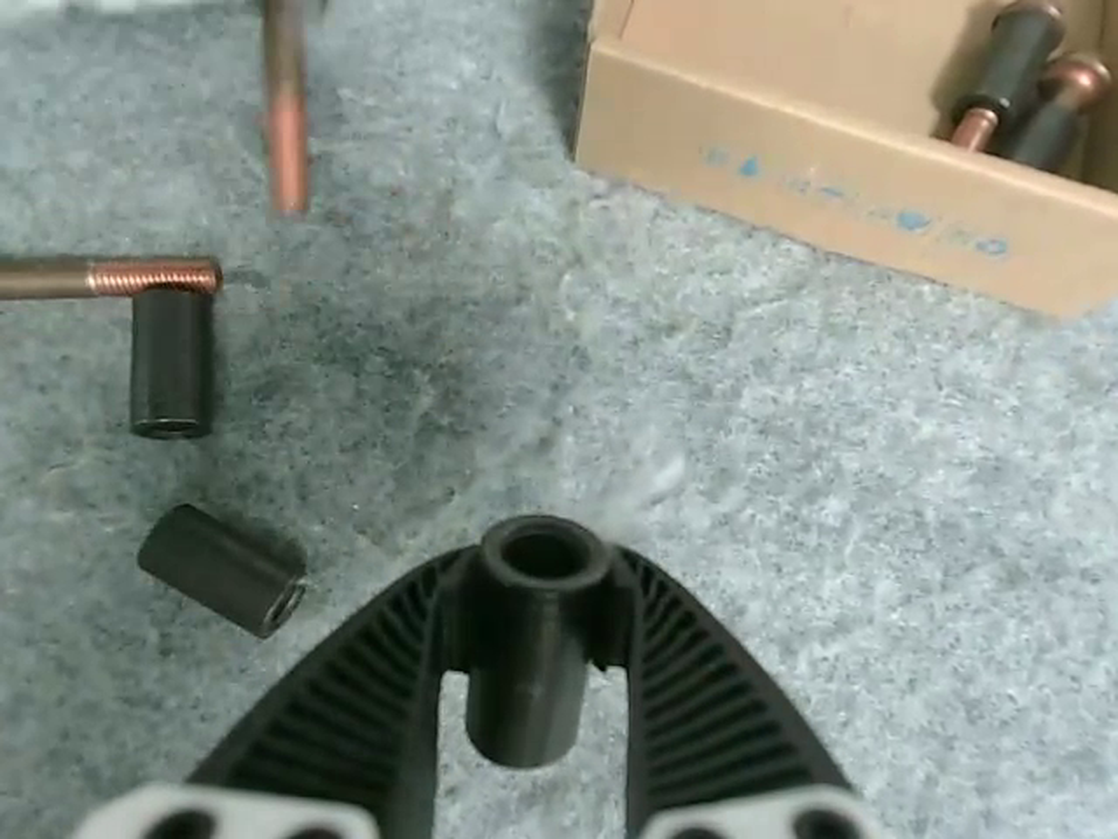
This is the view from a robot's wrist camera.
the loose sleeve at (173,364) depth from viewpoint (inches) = 7.6
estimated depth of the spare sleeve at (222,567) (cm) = 18.2
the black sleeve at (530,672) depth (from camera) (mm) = 116
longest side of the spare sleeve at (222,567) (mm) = 37
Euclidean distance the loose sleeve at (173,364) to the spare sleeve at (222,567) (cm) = 5.1
